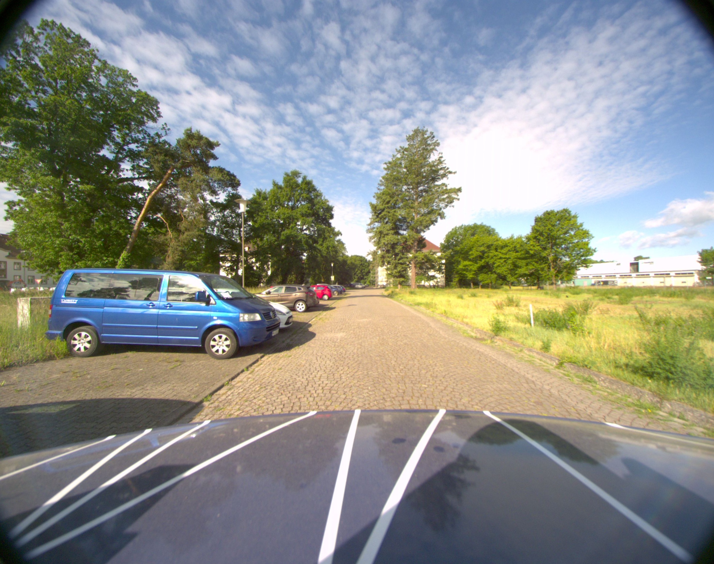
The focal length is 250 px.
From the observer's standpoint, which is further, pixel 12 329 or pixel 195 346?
pixel 12 329

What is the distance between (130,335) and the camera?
5282 millimetres

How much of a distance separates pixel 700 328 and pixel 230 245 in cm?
4348

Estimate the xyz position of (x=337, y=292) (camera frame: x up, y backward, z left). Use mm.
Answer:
(-1047, -34907, 2850)

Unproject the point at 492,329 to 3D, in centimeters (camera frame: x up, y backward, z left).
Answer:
(-126, -713, -382)

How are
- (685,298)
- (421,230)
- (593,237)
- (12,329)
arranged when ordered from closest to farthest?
(12,329), (685,298), (593,237), (421,230)

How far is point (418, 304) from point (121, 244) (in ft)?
112

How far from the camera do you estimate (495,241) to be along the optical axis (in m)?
49.3

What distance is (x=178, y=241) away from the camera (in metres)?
29.0

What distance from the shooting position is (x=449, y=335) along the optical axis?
27.6ft

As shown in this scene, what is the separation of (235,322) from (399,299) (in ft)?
69.0

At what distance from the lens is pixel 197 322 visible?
5.31 meters

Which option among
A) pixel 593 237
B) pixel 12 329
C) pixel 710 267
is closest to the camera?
pixel 12 329

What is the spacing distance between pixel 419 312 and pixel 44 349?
1408 cm

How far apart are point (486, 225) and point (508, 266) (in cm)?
2888

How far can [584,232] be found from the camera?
31510 millimetres

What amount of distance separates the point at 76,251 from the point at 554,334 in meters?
39.1

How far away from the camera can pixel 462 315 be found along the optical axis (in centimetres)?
1153

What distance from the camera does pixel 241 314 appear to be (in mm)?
5551

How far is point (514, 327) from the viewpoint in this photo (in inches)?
326

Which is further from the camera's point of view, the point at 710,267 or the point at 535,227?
the point at 710,267

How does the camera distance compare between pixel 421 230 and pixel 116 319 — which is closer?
pixel 116 319

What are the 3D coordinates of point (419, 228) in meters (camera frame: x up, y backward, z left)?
(10.33, -45.82, -11.08)
